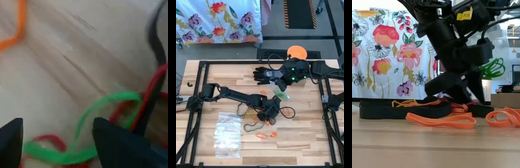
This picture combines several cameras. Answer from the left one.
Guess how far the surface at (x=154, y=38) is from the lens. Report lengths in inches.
Around 4.1 inches.
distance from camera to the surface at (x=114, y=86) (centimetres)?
I'd say 10.8 centimetres.
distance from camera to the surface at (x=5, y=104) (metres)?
The camera is 0.125 metres from the surface at (x=5, y=104).
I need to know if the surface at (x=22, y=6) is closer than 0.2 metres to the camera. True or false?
true
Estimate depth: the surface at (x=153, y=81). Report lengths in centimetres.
10.3 centimetres, roughly.
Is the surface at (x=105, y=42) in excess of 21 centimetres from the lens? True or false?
false
